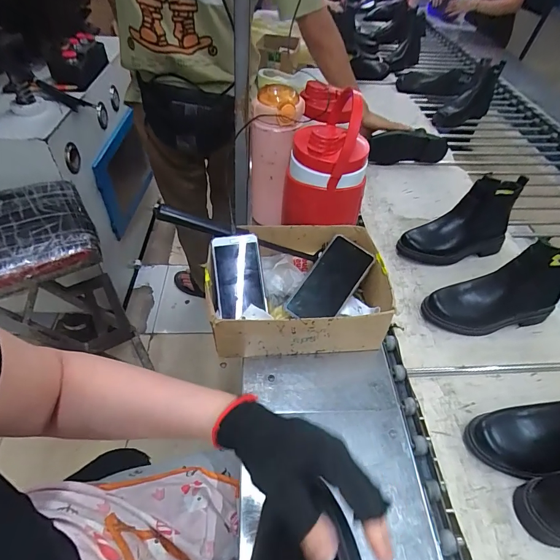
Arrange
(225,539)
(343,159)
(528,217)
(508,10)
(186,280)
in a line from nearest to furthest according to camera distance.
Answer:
(225,539), (343,159), (528,217), (186,280), (508,10)

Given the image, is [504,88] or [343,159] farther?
[504,88]

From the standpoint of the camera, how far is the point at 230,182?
1185 millimetres

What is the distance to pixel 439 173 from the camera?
1025mm

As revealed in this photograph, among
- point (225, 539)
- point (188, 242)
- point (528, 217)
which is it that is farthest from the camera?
point (188, 242)

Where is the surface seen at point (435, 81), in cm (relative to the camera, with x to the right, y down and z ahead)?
(58.8, -74.7, 138.1)

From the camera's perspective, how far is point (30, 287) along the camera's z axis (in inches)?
30.36

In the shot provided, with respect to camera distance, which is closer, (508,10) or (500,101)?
(500,101)

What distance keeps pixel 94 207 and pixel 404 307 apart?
41.23 inches

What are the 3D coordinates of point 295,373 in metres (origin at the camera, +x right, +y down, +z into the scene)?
(0.024, 0.144, 0.565)

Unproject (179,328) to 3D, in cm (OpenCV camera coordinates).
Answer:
(-40.3, 19.4, 147.0)

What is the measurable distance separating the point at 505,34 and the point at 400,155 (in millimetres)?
1680

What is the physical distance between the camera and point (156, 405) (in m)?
0.32

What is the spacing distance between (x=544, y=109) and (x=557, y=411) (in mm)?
1353

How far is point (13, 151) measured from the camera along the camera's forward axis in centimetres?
91.8

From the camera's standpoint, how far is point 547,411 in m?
0.50

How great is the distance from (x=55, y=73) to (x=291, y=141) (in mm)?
936

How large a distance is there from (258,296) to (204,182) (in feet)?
2.36

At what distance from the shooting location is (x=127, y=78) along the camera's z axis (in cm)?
125.9

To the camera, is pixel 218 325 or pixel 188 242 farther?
pixel 188 242

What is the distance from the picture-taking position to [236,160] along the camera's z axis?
0.83m

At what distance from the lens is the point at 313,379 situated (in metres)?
0.56

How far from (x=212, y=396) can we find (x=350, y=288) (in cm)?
32.3
